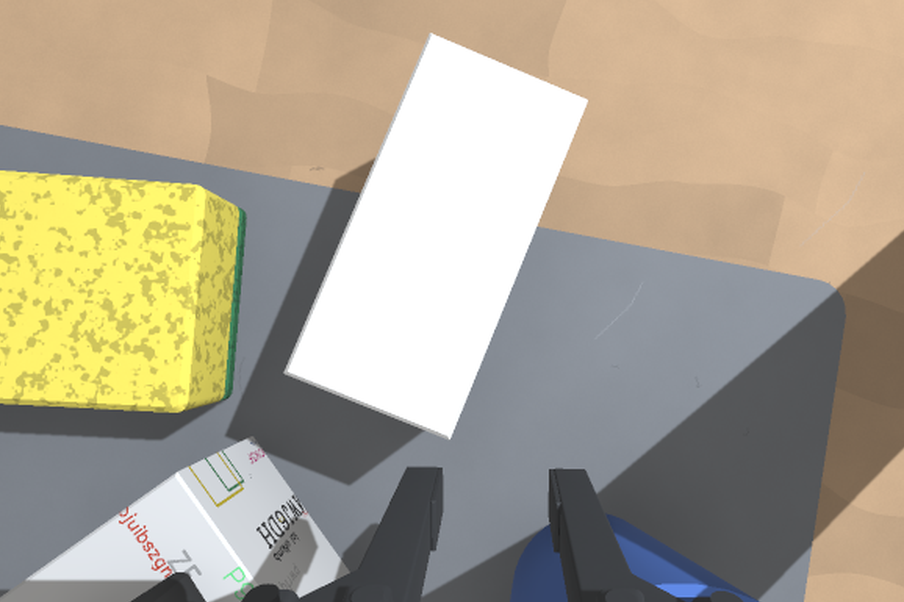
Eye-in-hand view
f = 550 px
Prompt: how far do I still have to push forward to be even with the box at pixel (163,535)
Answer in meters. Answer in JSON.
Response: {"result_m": 0.022}

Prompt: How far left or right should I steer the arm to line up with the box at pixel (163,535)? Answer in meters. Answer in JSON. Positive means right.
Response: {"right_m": -0.092}

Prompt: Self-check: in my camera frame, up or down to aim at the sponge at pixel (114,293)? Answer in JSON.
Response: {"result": "up"}

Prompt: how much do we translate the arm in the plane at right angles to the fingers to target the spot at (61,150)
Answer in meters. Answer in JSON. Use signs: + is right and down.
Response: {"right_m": -0.166, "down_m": -0.085}

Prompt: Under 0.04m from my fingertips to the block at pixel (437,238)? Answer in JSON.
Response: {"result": false}

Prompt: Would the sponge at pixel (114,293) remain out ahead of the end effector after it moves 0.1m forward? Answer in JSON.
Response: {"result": false}

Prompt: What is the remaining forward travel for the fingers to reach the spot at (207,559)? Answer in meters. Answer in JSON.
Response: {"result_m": 0.021}

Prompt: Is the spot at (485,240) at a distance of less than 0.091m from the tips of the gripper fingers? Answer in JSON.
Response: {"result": true}

